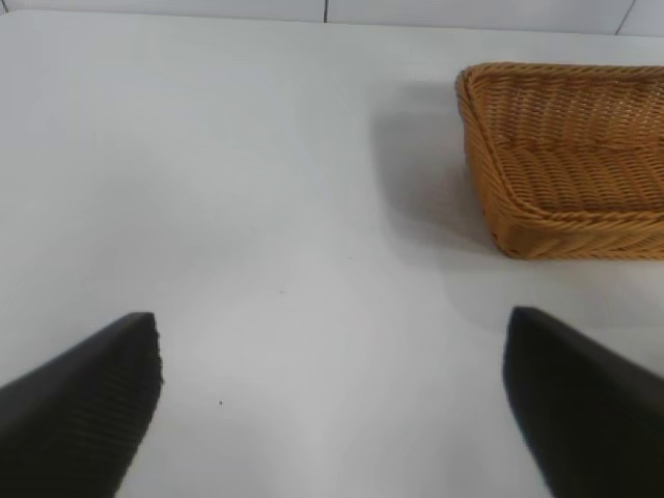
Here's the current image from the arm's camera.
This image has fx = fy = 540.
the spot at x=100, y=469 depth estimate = 4 in.
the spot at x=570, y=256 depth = 18 in.
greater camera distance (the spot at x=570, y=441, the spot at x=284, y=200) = The spot at x=284, y=200.
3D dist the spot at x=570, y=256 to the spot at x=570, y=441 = 16 in.
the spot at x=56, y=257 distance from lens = 17 in.
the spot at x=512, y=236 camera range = 17 in.
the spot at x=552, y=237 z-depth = 16 in.
